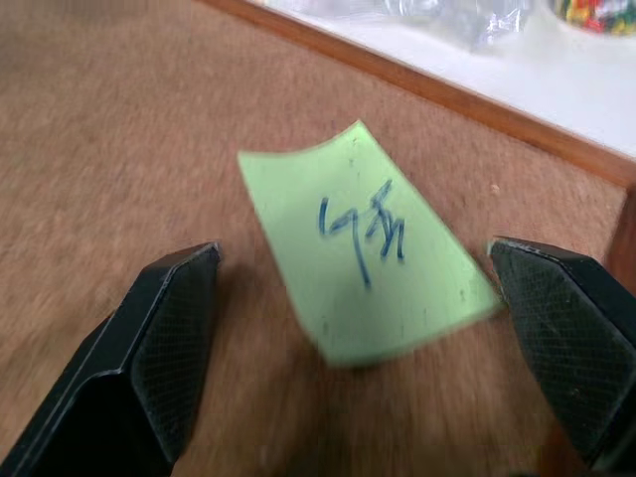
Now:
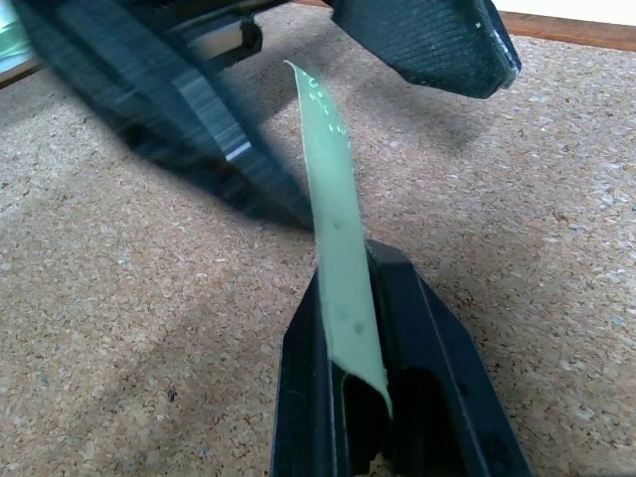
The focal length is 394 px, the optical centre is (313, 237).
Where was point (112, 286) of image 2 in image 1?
out of view
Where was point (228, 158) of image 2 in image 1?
moved
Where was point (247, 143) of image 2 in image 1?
moved
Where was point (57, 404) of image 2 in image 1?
out of view
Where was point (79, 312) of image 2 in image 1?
out of view
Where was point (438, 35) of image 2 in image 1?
moved
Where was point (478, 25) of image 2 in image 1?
moved
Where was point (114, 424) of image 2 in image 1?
out of view
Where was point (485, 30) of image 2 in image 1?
moved
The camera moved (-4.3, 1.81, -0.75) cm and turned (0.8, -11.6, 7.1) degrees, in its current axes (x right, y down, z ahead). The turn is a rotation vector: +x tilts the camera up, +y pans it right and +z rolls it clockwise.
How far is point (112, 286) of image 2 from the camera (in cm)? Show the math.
In image 1: out of view, so can't triangulate
Depth ≈ 12.0 cm
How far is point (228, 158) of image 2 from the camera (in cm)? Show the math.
In image 1: it moved, so can't triangulate
Depth ≈ 6.1 cm
